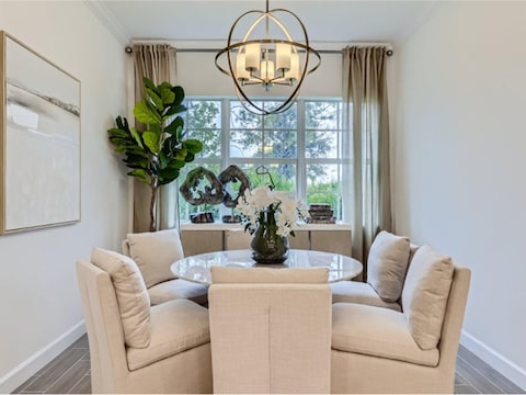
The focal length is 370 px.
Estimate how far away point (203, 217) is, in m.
4.221
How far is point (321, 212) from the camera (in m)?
4.223
